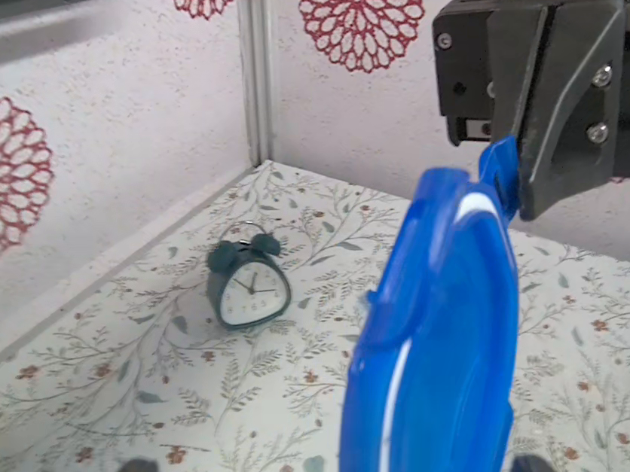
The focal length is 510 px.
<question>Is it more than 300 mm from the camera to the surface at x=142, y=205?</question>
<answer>yes</answer>
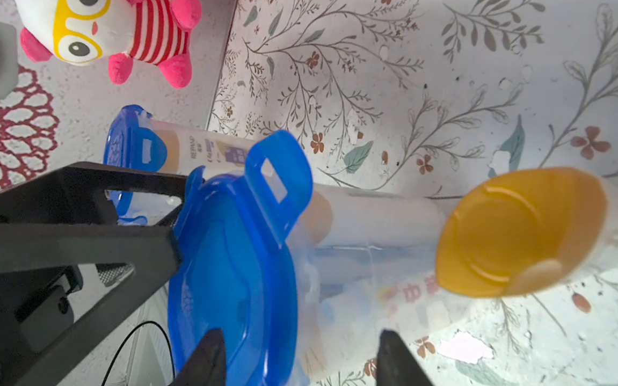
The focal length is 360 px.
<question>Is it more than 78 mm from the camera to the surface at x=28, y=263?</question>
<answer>yes</answer>
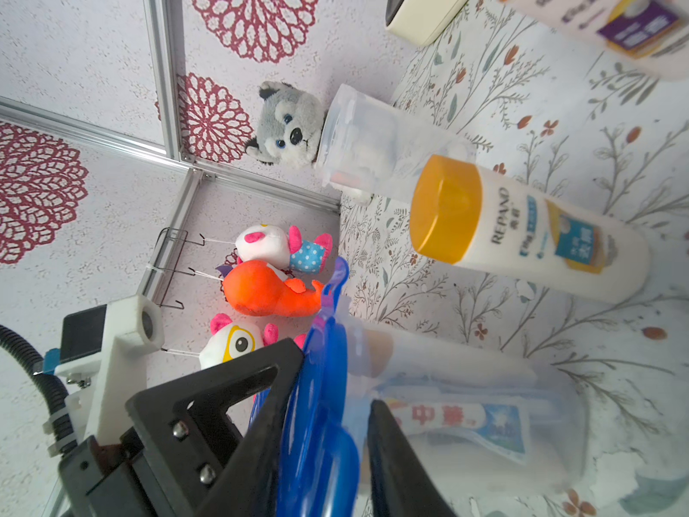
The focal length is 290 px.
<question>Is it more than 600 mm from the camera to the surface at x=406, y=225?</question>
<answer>no</answer>
